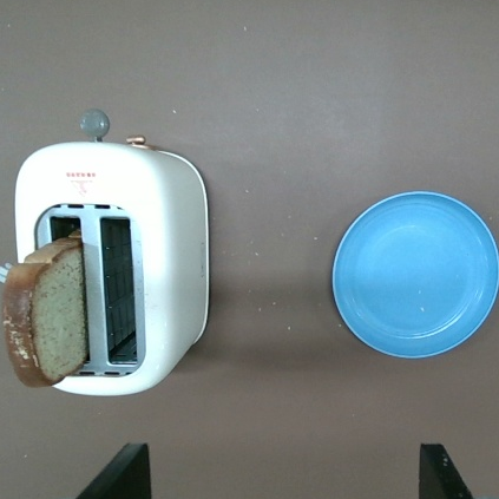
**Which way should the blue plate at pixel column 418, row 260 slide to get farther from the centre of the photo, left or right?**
right

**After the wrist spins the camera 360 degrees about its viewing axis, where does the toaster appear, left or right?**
left

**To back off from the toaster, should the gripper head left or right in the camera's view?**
right

